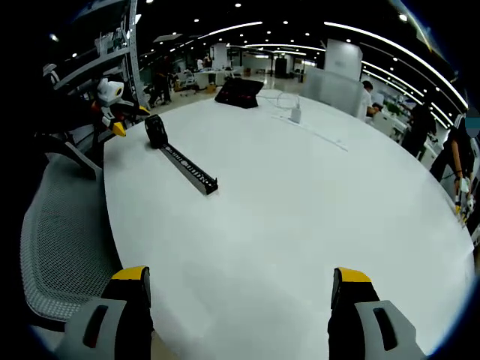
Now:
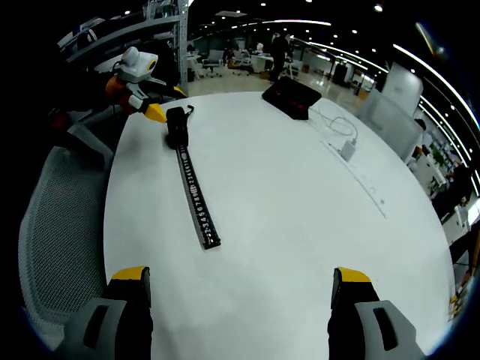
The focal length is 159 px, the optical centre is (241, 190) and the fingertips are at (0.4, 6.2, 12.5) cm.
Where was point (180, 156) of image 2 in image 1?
[165, 150]
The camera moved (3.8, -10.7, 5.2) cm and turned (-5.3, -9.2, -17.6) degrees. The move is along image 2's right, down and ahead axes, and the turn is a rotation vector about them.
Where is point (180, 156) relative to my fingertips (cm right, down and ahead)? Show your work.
Match in image 1: (165, 150)
Lens distortion: too large to triangulate
Depth ≈ 30.7 cm
Right of the camera ≈ -12.7 cm
Down from the camera ≈ -7.2 cm
From the fingertips = (right, down, depth) − fingertips = (-12.7, -7.2, 30.7) − (0.4, 6.2, 12.5) = (-13.1, -13.4, 18.2) cm
Is that point where the fingertips would close? no
